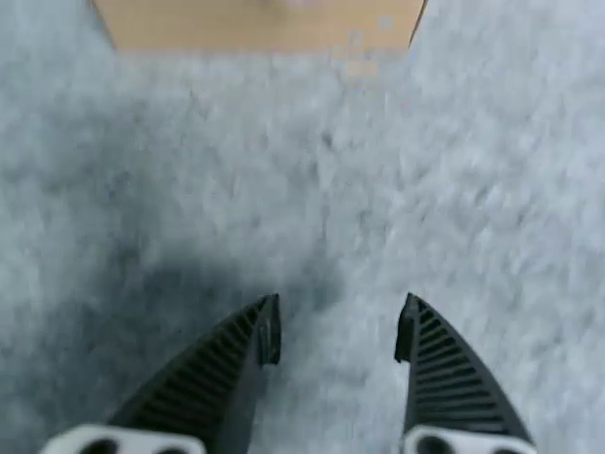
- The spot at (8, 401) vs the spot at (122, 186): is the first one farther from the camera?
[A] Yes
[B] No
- B
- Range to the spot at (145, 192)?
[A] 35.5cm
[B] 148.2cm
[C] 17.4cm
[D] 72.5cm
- C
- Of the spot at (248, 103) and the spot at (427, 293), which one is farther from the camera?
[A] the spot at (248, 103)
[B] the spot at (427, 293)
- A
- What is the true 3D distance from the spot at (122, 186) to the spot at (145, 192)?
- 1.0cm
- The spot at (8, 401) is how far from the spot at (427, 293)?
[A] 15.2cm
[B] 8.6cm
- A
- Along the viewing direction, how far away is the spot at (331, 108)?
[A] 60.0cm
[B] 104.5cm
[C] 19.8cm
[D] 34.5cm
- C
